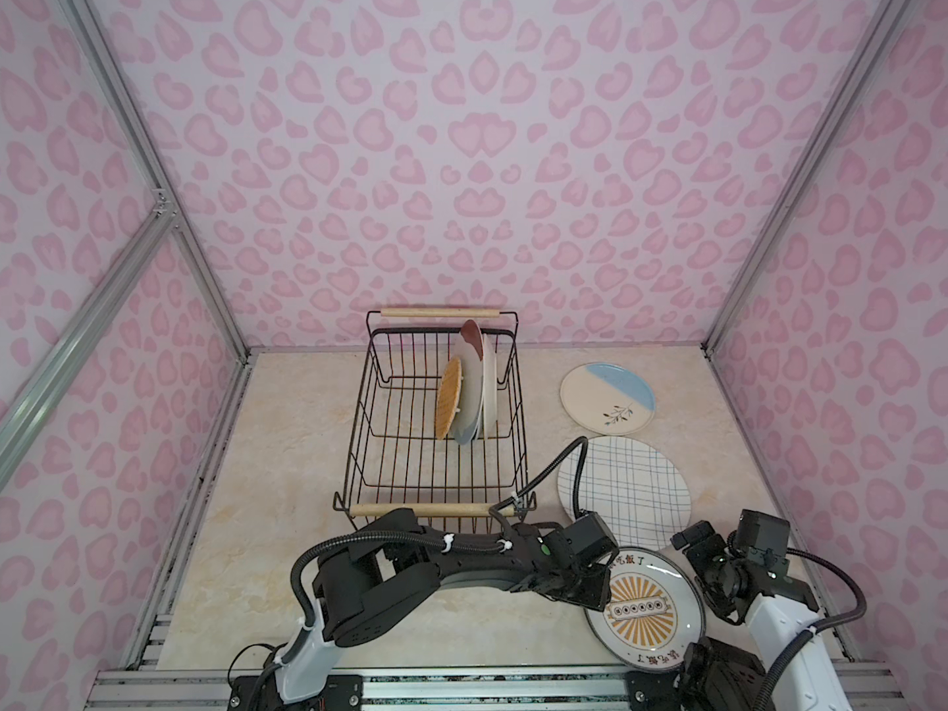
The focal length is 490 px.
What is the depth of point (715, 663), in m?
0.643
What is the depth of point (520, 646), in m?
0.805
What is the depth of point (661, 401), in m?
1.122
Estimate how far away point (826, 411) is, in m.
0.912
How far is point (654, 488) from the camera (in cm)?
97.6
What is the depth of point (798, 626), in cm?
53.8
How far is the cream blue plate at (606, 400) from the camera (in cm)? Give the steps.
Edge pixels: (561, 382), (650, 418)
Physical size ≈ 21.1 cm
Size in pixels = √((650 − 561)² + (418 − 382)²) = 96 px
Depth = focal length × physical size ÷ size in pixels = 490 × 21.1 ÷ 96 = 107.7 cm
